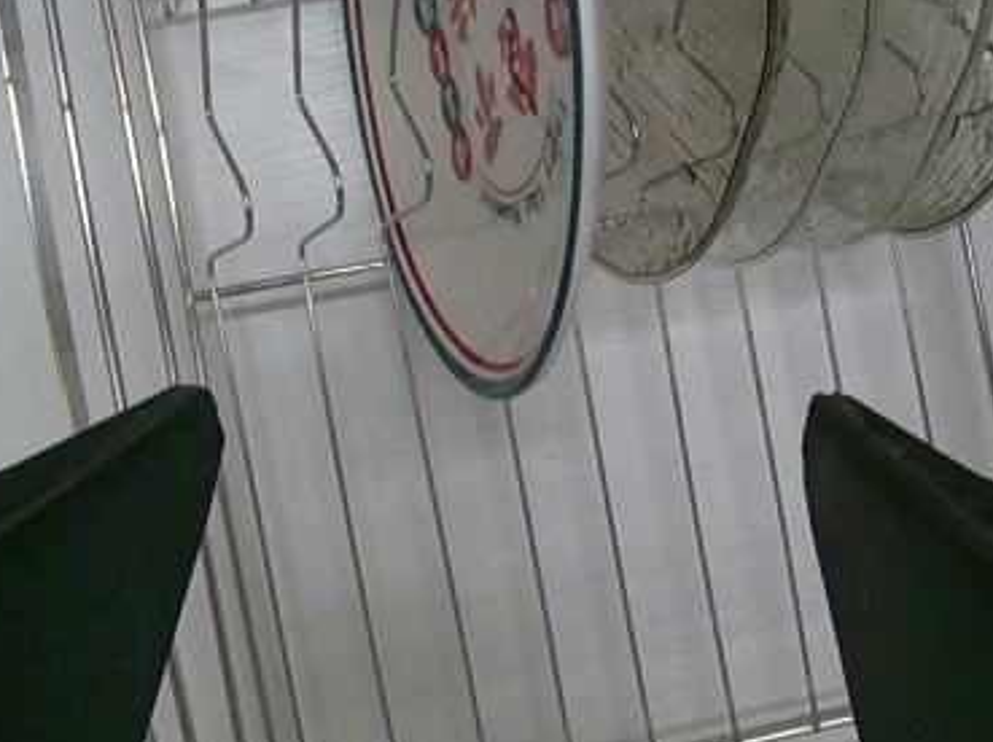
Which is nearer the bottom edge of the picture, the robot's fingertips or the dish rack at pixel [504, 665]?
The dish rack at pixel [504, 665].
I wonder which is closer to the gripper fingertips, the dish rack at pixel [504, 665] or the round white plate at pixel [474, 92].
The round white plate.
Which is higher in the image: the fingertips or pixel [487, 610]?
The fingertips.
